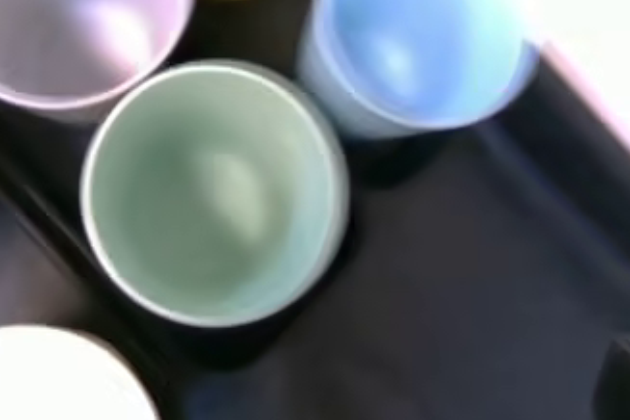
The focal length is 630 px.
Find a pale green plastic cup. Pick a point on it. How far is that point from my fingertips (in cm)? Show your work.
Where the fingertips would meet: at (292, 360), depth ≈ 9.7 cm
Pale green plastic cup: at (218, 193), depth ≈ 26.6 cm
Ahead = object depth - fingertip depth = 26.6 - 9.7 = 16.9 cm
Right of the fingertips ≈ -3.0 cm
Down from the fingertips ≈ -1.1 cm
Total distance = √(ahead² + right² + down²) = √(16.9² + (-3.0)² + (-1.1)²) = 17.2 cm
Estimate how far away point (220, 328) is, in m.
0.27
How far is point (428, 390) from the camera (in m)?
0.28
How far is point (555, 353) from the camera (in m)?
0.28
